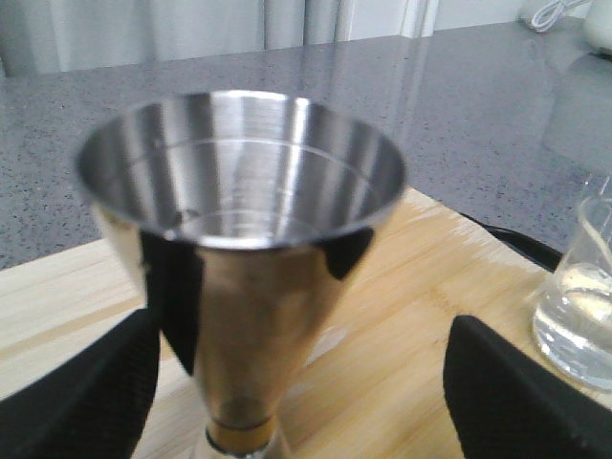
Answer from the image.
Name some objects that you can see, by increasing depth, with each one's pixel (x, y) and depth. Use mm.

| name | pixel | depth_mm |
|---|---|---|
| silver metal jigger | [242, 219] | 104 |
| wooden cutting board | [370, 387] | 173 |

